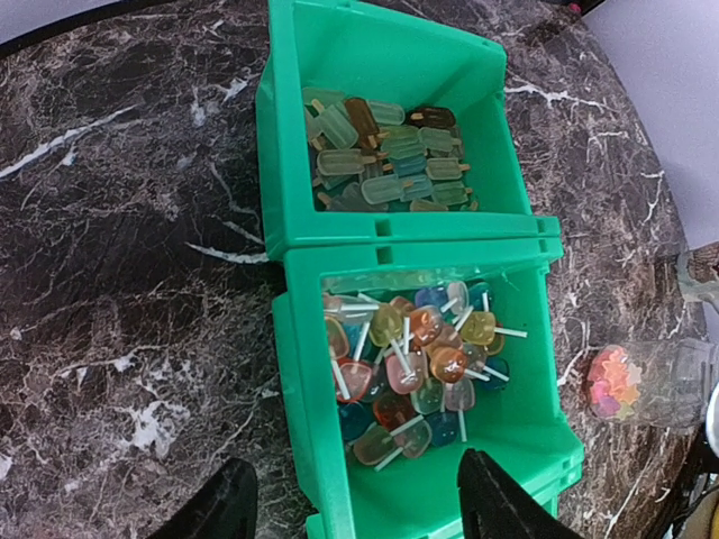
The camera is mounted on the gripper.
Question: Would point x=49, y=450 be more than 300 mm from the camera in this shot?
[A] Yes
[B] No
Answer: B

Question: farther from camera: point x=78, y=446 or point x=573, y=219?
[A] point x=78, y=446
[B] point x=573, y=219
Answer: B

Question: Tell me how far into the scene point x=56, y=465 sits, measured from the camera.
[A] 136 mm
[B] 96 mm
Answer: A

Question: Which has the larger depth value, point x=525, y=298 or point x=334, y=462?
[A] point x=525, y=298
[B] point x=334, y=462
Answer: A

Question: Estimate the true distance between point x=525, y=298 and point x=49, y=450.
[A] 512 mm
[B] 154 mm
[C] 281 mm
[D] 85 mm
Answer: C

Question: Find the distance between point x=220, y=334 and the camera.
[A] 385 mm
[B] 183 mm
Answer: B

